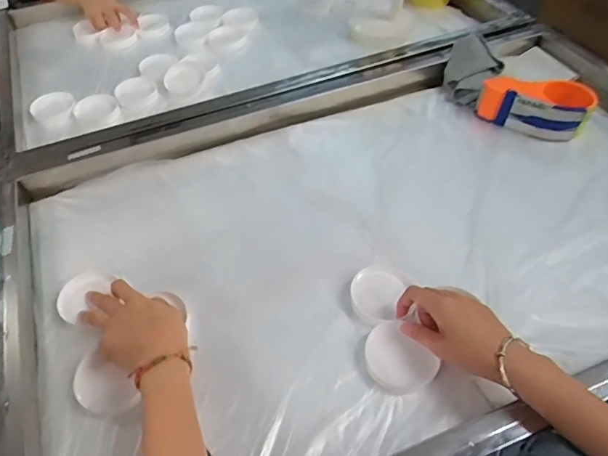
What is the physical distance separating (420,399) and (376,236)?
23.0 cm

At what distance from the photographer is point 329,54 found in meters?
1.084

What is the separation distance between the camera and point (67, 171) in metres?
0.719

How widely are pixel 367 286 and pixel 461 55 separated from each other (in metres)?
0.507

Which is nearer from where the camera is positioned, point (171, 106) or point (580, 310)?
point (580, 310)

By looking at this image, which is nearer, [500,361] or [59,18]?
[500,361]

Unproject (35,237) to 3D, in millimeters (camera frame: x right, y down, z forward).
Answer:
(-381, 14, 656)

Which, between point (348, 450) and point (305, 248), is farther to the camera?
point (305, 248)

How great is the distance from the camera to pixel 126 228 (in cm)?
67.1

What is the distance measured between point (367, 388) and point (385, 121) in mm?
486

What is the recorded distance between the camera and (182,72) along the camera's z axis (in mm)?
895

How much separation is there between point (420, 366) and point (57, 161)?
59.3cm

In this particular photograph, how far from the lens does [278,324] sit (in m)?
0.569

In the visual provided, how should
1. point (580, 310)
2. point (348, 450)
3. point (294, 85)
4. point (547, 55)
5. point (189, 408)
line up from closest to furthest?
point (189, 408) → point (348, 450) → point (580, 310) → point (294, 85) → point (547, 55)

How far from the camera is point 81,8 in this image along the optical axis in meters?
1.061

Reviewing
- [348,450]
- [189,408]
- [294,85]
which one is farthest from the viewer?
[294,85]

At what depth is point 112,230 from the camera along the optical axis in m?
0.670

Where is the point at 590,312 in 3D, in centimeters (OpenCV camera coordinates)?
(32.9, 9.8, 58.1)

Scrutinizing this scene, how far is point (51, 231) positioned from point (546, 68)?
905mm

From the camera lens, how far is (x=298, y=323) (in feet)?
1.873

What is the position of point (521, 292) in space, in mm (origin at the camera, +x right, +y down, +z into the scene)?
(259, 77, 599)

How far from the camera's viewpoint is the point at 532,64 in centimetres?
93.2

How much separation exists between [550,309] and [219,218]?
42.8 cm
